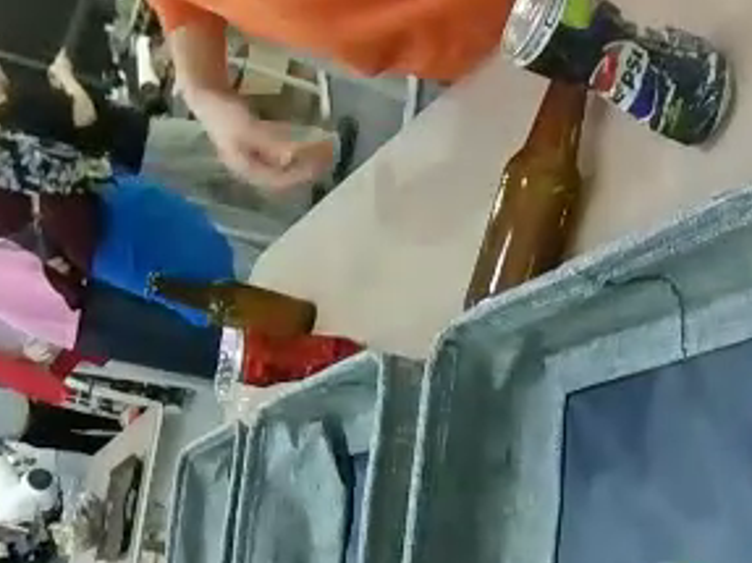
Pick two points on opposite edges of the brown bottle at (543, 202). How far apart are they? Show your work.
True size ≈ 5.1 cm
Edges: (499, 190), (572, 211)
Apparent size = √((572 − 499)² + (211 − 190)²) = 76 px
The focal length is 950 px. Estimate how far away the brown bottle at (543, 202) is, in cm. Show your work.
Depth = focal length × true size / apparent size = 950 × 5.1 / 76 = 63.8 cm
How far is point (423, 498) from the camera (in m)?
0.55
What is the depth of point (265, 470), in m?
0.85
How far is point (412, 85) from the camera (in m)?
3.48
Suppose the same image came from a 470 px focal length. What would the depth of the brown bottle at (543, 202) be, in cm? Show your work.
Depth = focal length × true size / apparent size = 470 × 5.1 / 76 = 31.5 cm
